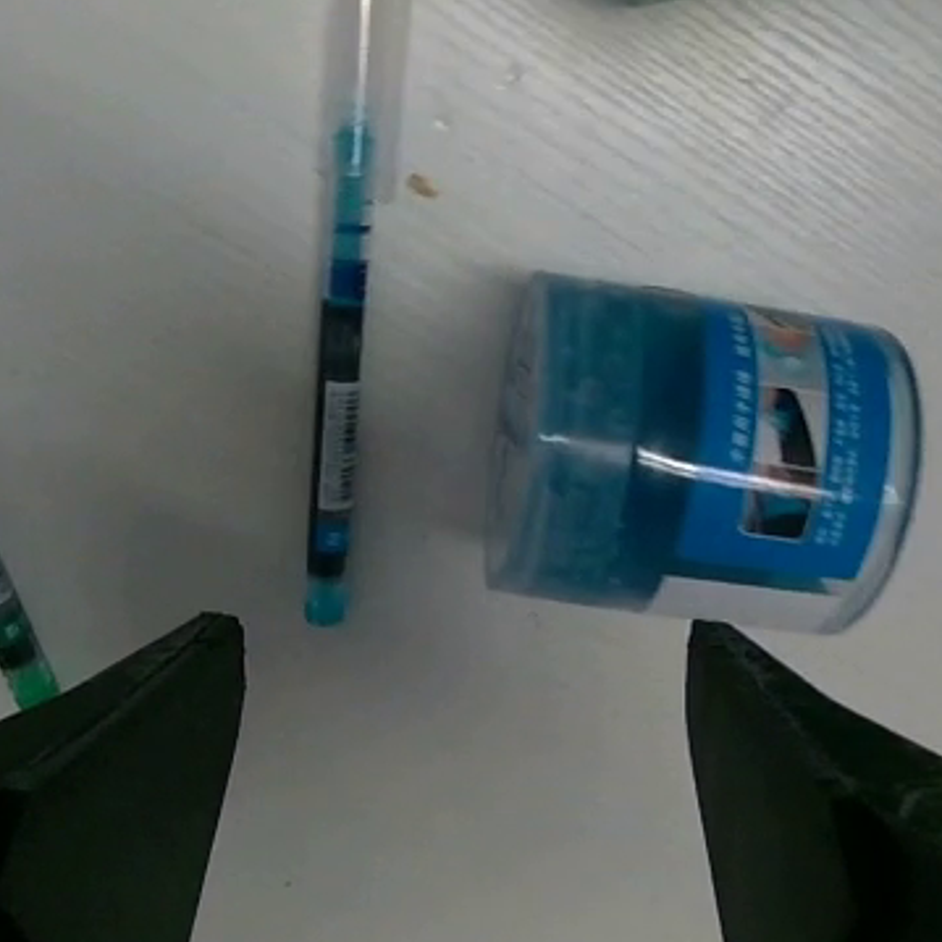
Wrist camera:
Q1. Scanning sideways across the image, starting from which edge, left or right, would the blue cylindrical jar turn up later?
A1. left

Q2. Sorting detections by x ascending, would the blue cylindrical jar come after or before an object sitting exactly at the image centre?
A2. after

